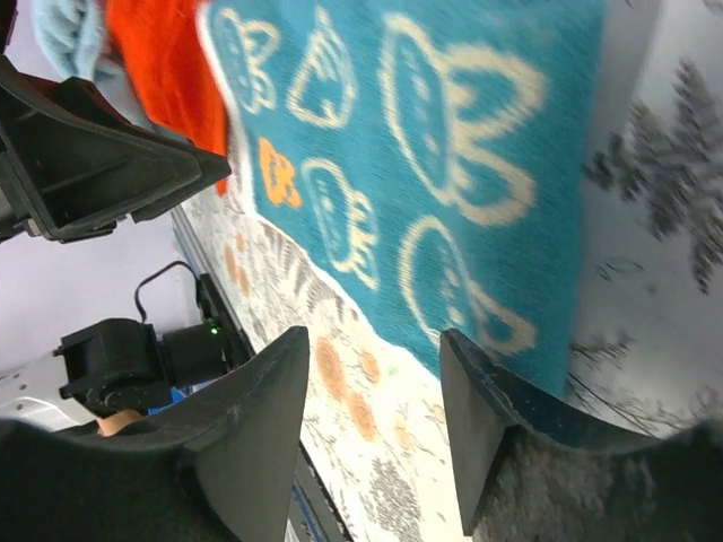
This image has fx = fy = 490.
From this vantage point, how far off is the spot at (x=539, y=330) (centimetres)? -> 13.8 cm.
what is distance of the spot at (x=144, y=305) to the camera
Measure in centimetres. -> 78.9 cm.
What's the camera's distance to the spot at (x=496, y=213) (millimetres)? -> 134 mm.
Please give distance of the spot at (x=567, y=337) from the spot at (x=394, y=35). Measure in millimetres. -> 105 mm.
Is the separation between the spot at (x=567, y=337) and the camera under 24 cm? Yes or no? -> Yes.
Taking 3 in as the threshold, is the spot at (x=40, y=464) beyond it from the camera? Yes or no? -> No.
